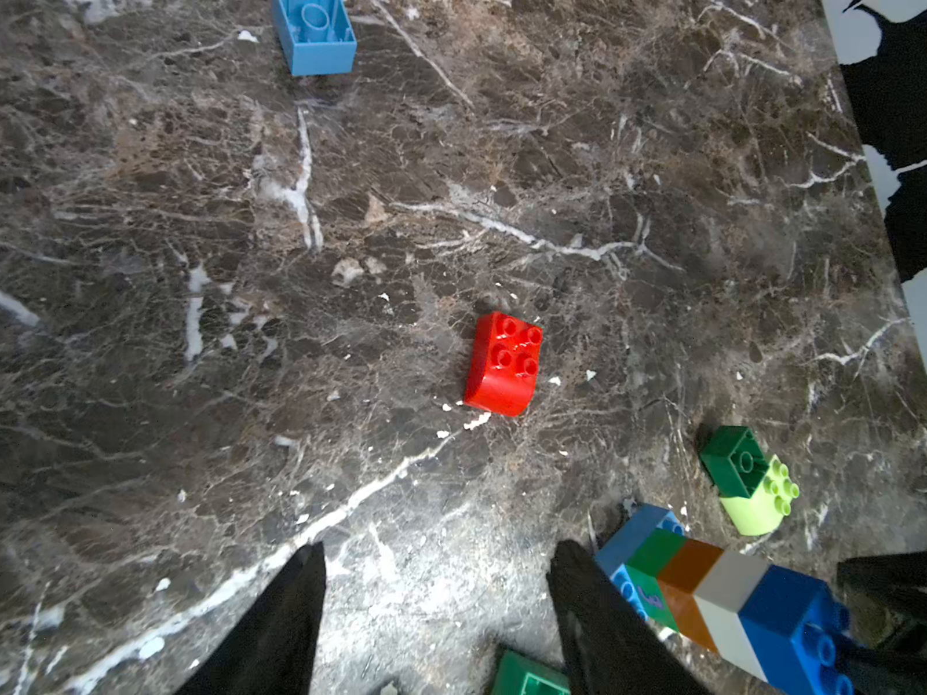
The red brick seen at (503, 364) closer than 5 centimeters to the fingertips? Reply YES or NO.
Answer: NO
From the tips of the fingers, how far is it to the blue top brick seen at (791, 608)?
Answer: 6.4 inches
